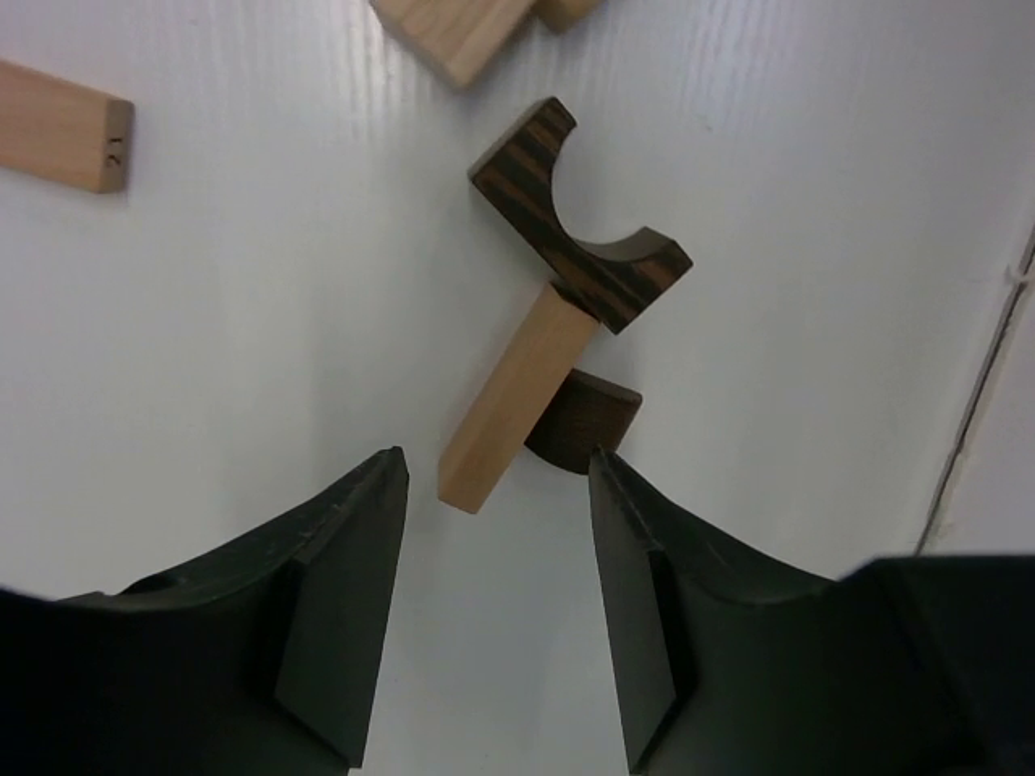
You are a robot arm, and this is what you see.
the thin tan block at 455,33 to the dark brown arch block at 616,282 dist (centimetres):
7.3
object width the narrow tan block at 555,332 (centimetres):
2.0
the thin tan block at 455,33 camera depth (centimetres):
14.7
